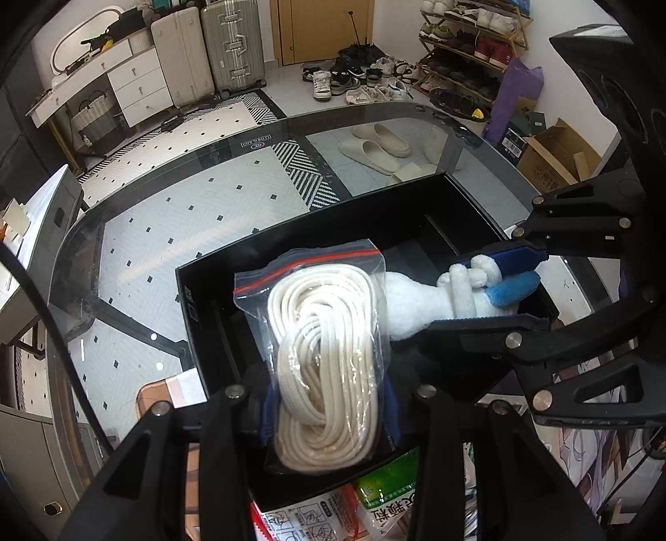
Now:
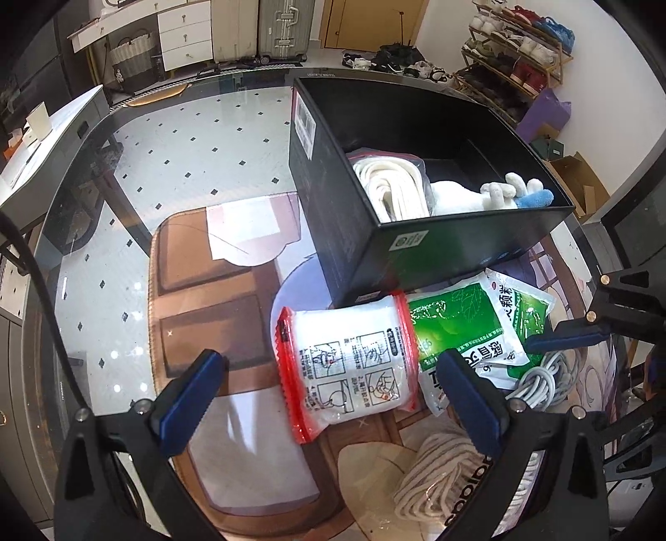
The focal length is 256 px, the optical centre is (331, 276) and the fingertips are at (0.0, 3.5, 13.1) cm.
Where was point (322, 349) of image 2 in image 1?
[274, 515]
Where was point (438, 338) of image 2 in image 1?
[380, 484]
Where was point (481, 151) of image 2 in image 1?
[442, 231]
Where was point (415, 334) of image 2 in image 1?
[356, 487]
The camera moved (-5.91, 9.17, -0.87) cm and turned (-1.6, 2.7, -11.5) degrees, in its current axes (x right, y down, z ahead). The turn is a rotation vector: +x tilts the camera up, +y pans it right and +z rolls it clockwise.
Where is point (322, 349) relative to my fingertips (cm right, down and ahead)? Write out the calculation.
In image 1: (274, 515)
Lens distortion: too large to triangulate
Estimated depth ≈ 10.3 cm
Right of the camera = (x - centre x) × depth / focal length = (322 - 331) × 10.3 / 256 = -0.4 cm
Down from the camera = (y - centre y) × depth / focal length = (349 - 276) × 10.3 / 256 = 2.9 cm
Offset = (right, down, depth) - fingertips = (-0.4, 2.9, 10.3) - (0.0, 3.5, 13.1) = (-0.4, -0.6, -2.8) cm
Between the fingers? maybe
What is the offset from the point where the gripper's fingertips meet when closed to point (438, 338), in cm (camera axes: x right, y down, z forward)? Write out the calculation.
In image 1: (380, 484)
Lens distortion: too large to triangulate
Estimated depth ≈ 12.7 cm
Right of the camera ≈ 5.8 cm
Down from the camera ≈ 3.4 cm
Offset = (right, down, depth) - fingertips = (5.8, 3.4, 12.7) - (0.0, 3.5, 13.1) = (5.8, -0.1, -0.4) cm
Between the fingers? no
